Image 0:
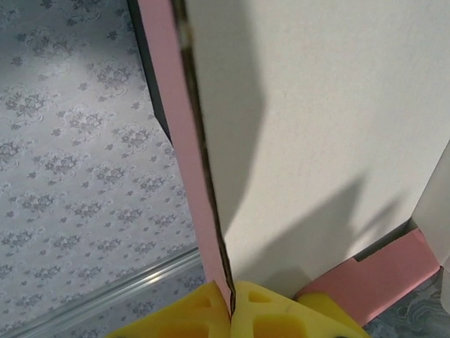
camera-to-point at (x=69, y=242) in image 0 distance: 659 mm.
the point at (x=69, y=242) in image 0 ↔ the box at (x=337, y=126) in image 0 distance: 677 mm.
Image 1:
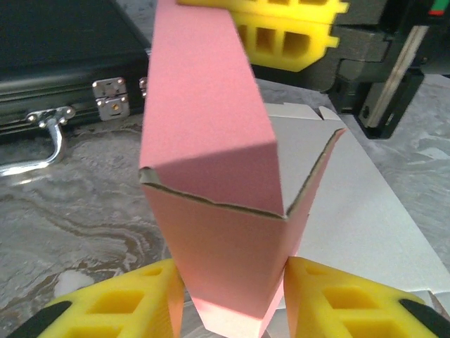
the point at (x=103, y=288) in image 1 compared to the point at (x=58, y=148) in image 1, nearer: The point at (x=103, y=288) in image 1.
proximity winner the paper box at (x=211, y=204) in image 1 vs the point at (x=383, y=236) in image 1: The paper box at (x=211, y=204) in image 1.
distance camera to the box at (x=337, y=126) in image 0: 96 mm.
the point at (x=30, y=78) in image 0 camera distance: 462 mm.
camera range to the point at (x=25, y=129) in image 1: 229 mm.
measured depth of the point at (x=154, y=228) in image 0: 745 mm.
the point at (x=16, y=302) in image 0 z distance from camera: 684 mm.
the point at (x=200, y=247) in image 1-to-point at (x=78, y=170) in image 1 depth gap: 164 mm.
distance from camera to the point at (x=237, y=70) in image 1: 64 mm.
